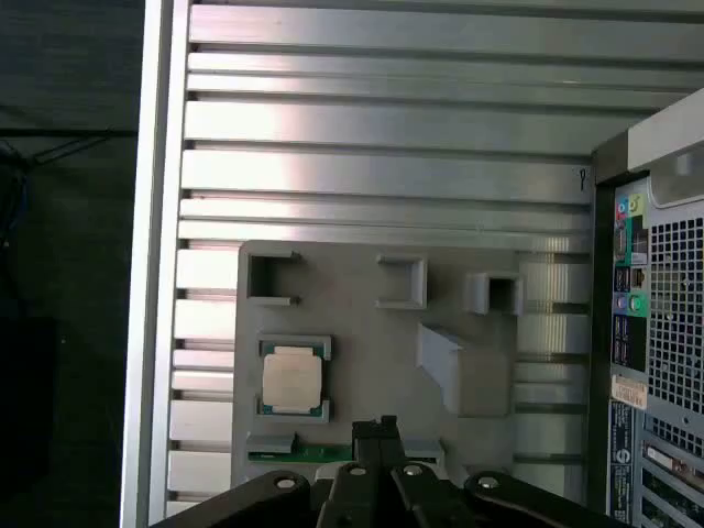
How far off is the spot at pixel <74, 332> from whoever took this picture? Use mm. Digits only.

1196

How far away does the spot at pixel <581, 180> sit from the point where this was shot? Use mm. Digits only.

347

Between the spot at pixel <628, 339> and the spot at pixel <120, 145>, what's closest to the camera?

spot at pixel <628, 339>

If I'm looking through this camera, how far away is the spot at pixel <25, 271>? Use mm. Digits only.

1205

What distance separates the spot at pixel <314, 264> from the camera? Use mm. Digits only.

340

From the spot at pixel <25, 271>, how far is the spot at pixel <120, 145>? Use mm. Digits only.

438

i need the depth for the spot at pixel <171, 164>
Use mm. Digits only.

349

